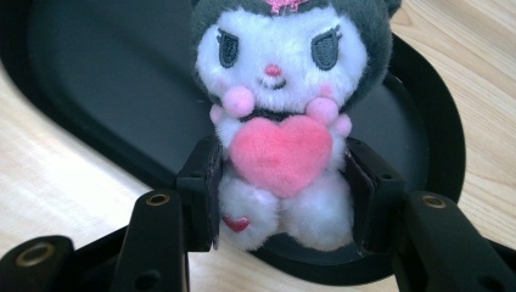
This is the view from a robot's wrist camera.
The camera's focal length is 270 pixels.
<question>Please give distance of the pink heart at 280,153 from the plush toy at 292,55. In inches, please.</question>
<answer>1.0</answer>
<question>Teleop here, how wide is the pink heart at 280,153 so I can set the jaws (inches)?</question>
<answer>1.0</answer>
